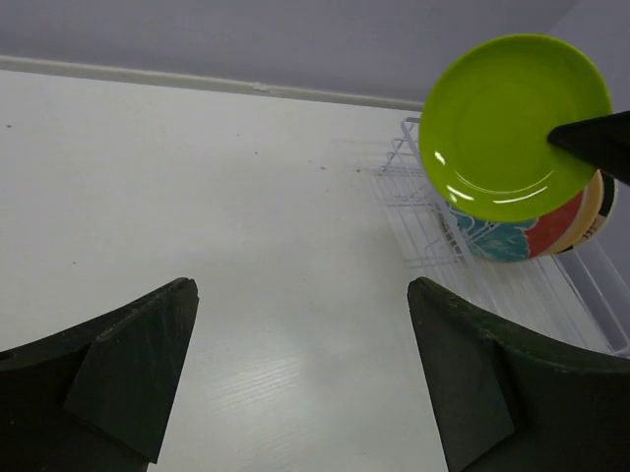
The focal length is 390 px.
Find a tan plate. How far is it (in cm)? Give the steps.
Position in the image: (594, 197)
Edges: (560, 251), (603, 183)
Size in pixels = √((603 − 560)² + (251 − 183)²) = 80 px
Actual size ≈ 10.9 cm
Depth = focal length × actual size / size in pixels = 390 × 10.9 / 80 = 53.1 cm
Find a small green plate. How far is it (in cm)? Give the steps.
Position in the image: (493, 108)
Edges: (486, 219), (539, 35)
Size in pixels = √((539 − 486)² + (219 − 35)²) = 191 px
Actual size ≈ 15.1 cm
Depth = focal length × actual size / size in pixels = 390 × 15.1 / 191 = 30.8 cm
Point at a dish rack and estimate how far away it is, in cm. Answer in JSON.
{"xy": [569, 297], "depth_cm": 69.9}
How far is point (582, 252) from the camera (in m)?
0.752
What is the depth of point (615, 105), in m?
0.689
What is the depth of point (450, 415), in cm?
10.6
